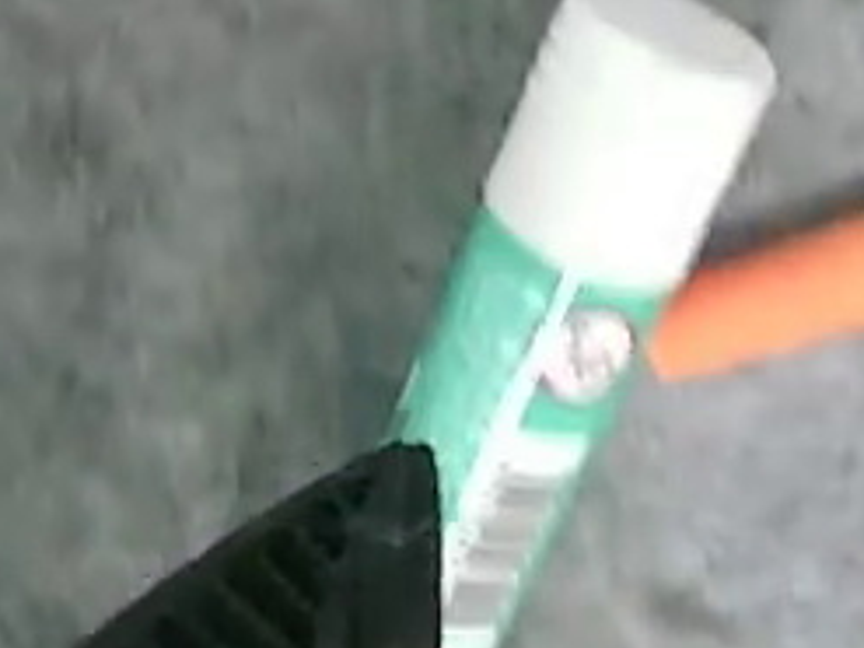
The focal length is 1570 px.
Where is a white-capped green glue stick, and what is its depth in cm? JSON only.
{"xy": [648, 92], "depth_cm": 13.5}
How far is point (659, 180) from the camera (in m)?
0.137
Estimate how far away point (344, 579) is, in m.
0.116
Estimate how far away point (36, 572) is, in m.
0.177
